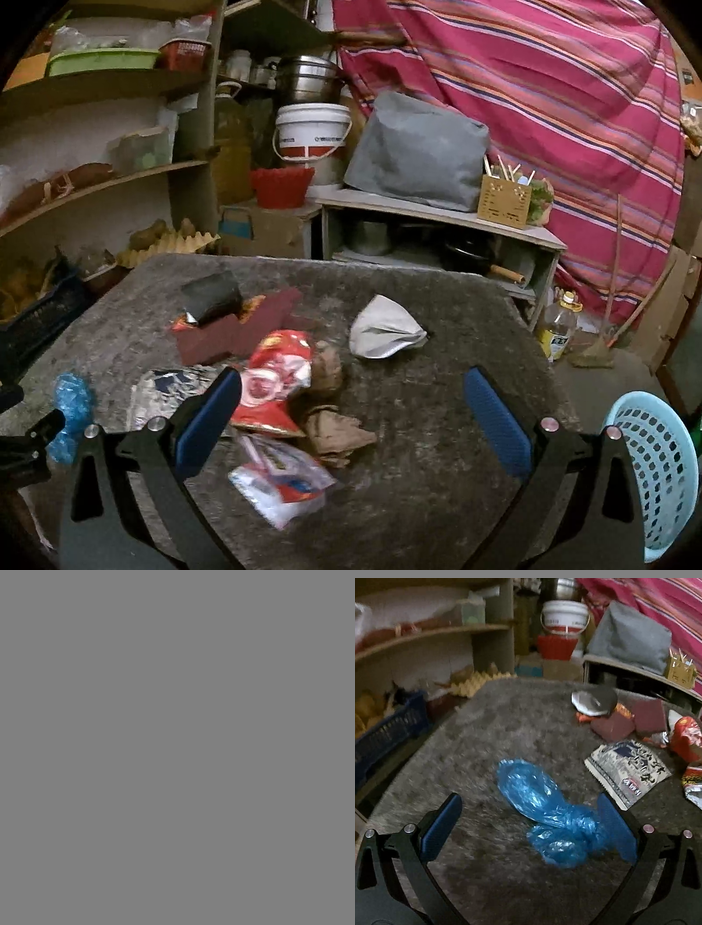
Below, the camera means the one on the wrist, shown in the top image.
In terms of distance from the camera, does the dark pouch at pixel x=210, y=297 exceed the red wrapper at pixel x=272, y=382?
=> Yes
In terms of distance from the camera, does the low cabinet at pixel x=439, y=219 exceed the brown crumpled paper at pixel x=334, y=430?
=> Yes
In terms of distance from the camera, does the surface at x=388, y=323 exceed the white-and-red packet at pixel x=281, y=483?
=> Yes
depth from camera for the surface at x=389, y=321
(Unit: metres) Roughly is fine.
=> 0.30 metres.
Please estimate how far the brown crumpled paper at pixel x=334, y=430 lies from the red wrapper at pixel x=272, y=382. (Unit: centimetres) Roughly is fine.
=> About 6 centimetres apart.
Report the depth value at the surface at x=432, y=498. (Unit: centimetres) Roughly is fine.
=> 15 centimetres, roughly.
